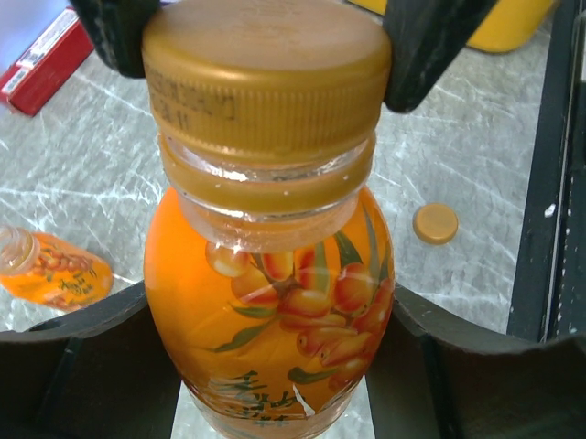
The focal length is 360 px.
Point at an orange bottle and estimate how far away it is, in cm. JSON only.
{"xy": [269, 272], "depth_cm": 6.4}
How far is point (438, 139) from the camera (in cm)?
39.4
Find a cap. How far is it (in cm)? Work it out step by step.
Position in the image: (436, 219)
Opposite edges: (413, 224), (458, 224)
Span in pixels = 458 − 413 = 45 px
Real span ≈ 4.1 cm
Distance = focal length × real span / span in pixels = 360 × 4.1 / 45 = 32.8 cm
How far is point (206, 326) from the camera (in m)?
0.070
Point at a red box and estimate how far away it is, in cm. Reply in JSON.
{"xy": [61, 48], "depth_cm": 52.6}
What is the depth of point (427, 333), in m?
0.075
